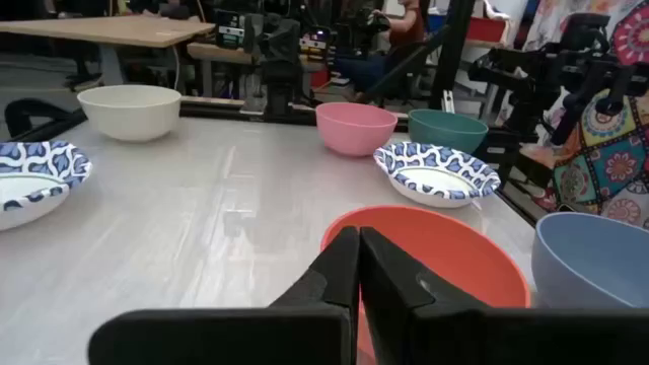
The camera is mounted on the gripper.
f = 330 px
Prompt: Please find the distance between the blue bowl at 591,248 and the gripper's fingertips. Measure in cm. Digits only.
Response: 34.6

Prompt: If I wanted my jaws lined up with the orange bowl at 440,241, how far would I slide sideways in cm?
Response: right: 9.5

Prompt: Would moving the gripper 10 centimetres in its pointing direction leave it still before the orange bowl at 440,241? Yes or no?
Response: Yes.

